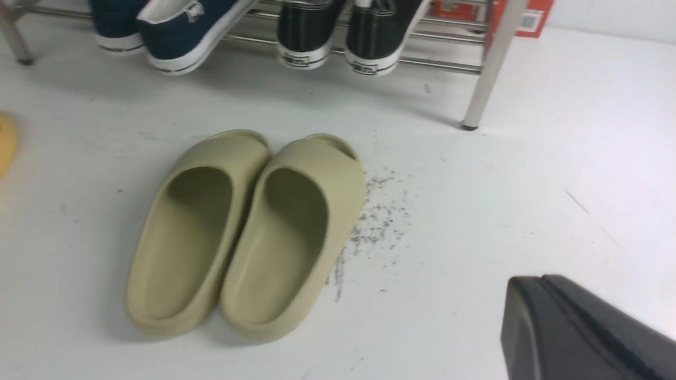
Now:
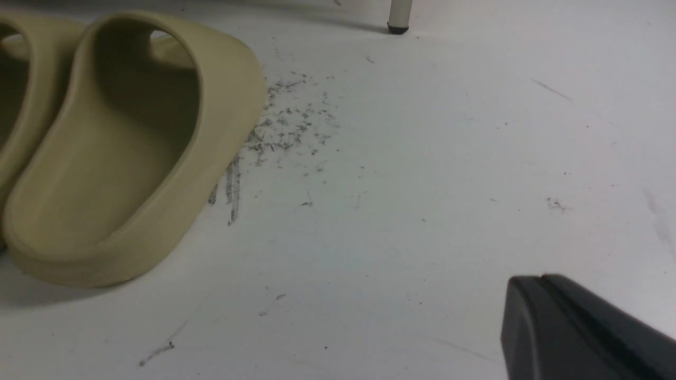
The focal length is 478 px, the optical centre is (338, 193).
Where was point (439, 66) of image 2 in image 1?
[496, 170]
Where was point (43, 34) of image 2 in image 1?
[236, 170]
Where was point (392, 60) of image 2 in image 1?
[460, 161]
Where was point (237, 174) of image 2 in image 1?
[342, 261]
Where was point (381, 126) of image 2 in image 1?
[441, 228]
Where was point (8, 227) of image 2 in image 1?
[223, 301]
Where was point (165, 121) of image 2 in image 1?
[301, 221]
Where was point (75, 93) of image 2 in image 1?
[252, 208]
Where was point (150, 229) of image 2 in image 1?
[295, 309]
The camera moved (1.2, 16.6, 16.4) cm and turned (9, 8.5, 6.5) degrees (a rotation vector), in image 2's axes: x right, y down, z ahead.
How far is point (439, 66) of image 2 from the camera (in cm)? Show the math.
Same point in image 1: (496, 170)
Lens distortion: small
Corrected for the turn = (496, 170) rotated by (-9, -8.5, -6.5) degrees = (421, 231)
Parallax in y = 231 - 66 = 165 px
Pixels from centre = 231 - 193 = 38 px
Depth = (focal length * move down - pixels from centre * move ahead) / parallax = (478 * 16.6 - 38 * 16.4) / 165 = (7934.8 - 623.2) / 165 = 7311.6 / 165 = 44.3 cm
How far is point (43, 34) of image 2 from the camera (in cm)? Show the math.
Same point in image 1: (236, 170)
Lens distortion: small
Corrected for the turn = (236, 170) rotated by (-9, -8.5, -6.5) degrees = (160, 262)
Parallax in y = 262 - 34 = 228 px
Pixels from centre = 262 - 193 = 69 px
Depth = (focal length * move down - pixels from centre * move ahead) / parallax = (478 * 16.6 - 69 * 16.4) / 228 = (7934.8 - 1131.6) / 228 = 6803.2 / 228 = 29.8 cm
